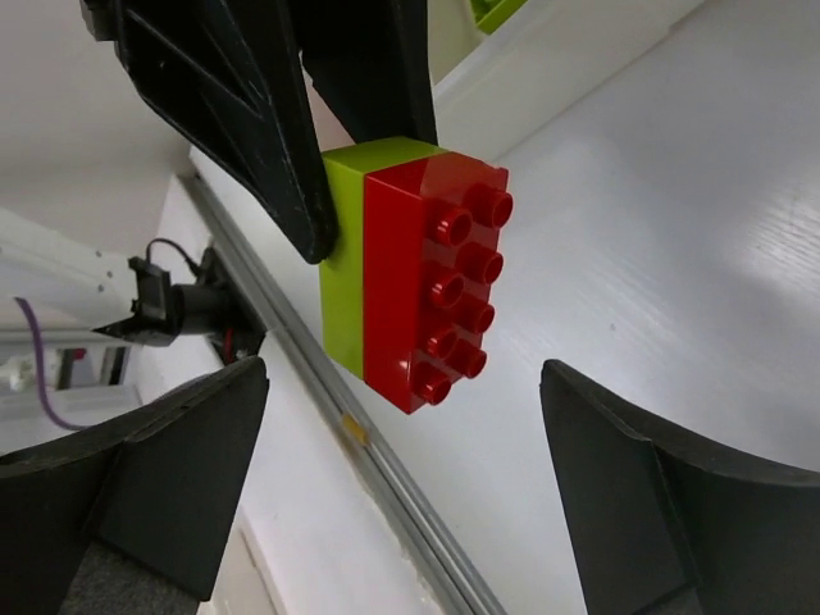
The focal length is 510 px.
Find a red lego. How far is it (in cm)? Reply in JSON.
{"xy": [437, 210], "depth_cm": 10.8}
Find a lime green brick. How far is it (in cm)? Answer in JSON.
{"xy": [351, 163], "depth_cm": 12.0}
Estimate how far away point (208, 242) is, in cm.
66.9
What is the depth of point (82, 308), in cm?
45.7
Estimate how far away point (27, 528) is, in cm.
6.1
